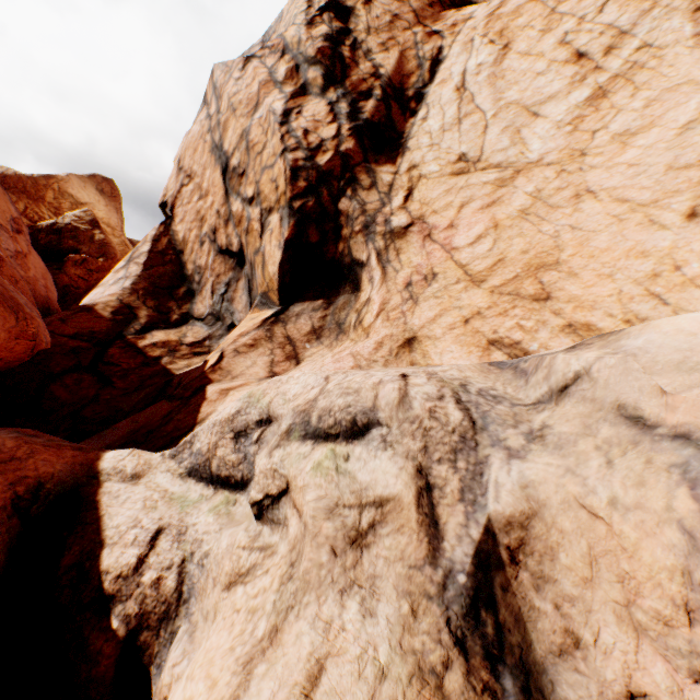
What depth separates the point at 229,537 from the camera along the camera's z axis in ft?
14.5

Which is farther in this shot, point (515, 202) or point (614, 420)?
point (515, 202)

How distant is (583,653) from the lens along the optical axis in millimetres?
1841

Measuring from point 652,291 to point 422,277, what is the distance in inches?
199

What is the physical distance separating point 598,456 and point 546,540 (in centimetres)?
63

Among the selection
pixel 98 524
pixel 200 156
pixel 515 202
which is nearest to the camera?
pixel 98 524

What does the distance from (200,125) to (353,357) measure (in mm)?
17718

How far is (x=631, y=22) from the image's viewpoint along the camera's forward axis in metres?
10.6

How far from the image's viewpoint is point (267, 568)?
11.3 feet

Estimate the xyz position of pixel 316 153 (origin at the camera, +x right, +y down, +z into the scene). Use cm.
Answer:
(-121, -715, 1274)

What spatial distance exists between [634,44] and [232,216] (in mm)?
15027

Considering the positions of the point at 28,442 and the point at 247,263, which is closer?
the point at 28,442

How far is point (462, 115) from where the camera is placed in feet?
41.0

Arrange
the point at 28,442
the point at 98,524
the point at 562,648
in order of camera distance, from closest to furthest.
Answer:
the point at 562,648 < the point at 98,524 < the point at 28,442

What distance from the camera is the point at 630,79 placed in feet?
32.4

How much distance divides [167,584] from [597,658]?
4739mm

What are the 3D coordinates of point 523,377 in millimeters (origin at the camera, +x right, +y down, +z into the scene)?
(1616, 260, 3262)

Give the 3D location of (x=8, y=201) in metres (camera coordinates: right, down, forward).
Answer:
(-23.56, -10.22, 24.12)

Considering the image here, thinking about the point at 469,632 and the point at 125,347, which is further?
the point at 125,347

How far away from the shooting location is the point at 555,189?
9484 mm

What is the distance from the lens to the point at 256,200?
1433cm

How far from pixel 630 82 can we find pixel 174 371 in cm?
1824

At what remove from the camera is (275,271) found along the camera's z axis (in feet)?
41.9
